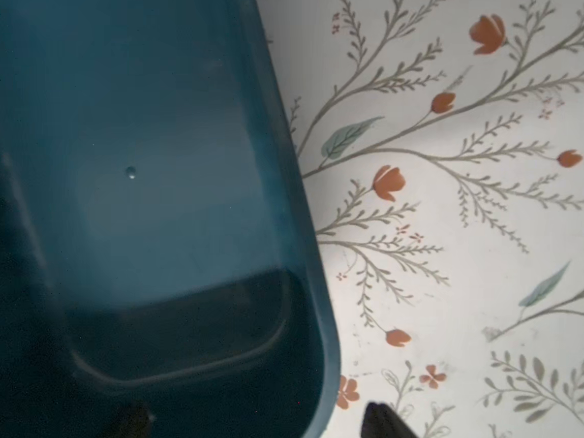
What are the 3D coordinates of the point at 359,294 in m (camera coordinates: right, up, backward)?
(0.033, -0.036, -0.178)

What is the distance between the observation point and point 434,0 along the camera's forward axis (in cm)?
16.2

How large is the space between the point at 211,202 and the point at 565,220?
0.554 ft

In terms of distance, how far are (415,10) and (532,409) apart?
0.624 feet

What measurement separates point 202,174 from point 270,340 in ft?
0.291

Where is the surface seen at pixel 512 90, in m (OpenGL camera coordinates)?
(0.098, 0.054, -0.166)

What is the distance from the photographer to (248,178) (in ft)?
0.563

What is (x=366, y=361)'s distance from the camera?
18.2cm

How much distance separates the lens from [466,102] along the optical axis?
0.167 m

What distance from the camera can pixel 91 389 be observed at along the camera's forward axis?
0.594 ft

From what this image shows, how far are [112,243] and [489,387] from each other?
0.208 m

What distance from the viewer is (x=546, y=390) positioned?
18.3 cm

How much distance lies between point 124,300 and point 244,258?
0.071 meters

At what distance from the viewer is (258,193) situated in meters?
0.172

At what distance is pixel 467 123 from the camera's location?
0.552ft

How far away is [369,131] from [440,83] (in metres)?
0.037

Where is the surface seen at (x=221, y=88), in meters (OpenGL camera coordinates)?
(-0.035, 0.060, -0.167)

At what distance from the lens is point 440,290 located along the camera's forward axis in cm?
17.7
